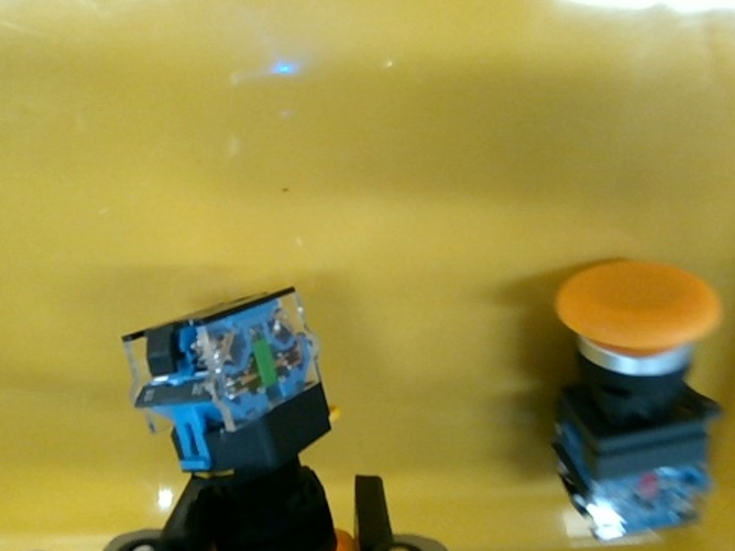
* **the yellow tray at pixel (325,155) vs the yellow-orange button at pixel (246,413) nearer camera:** The yellow-orange button.
